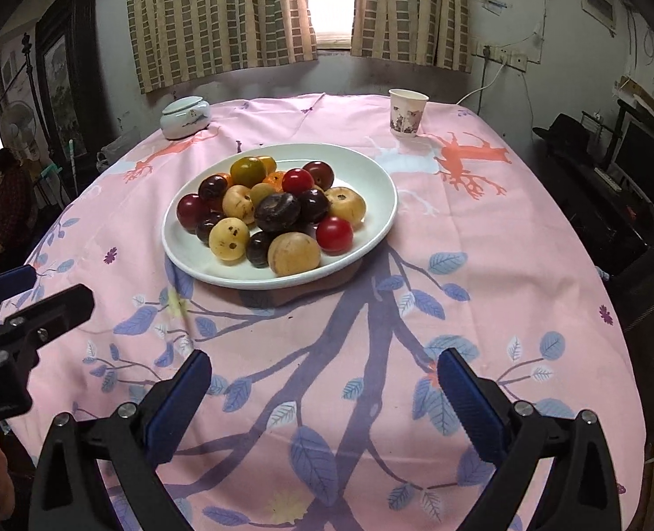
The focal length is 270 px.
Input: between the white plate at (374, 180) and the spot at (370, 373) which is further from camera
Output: white plate at (374, 180)
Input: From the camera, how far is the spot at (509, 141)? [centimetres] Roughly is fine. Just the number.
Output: 99
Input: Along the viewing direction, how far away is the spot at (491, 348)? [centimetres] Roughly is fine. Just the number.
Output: 18
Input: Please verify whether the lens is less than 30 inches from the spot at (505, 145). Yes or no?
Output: yes
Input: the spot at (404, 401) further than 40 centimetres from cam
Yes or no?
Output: no
